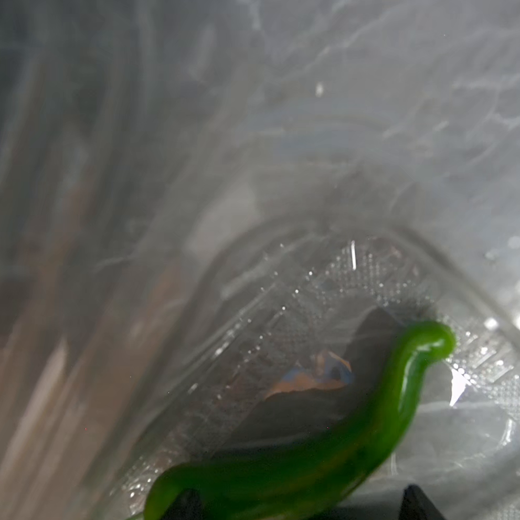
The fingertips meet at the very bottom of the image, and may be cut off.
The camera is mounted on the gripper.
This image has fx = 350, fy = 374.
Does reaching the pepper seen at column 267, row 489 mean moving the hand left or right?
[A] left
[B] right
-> A
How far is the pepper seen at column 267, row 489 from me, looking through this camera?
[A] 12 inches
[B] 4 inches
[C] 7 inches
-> B
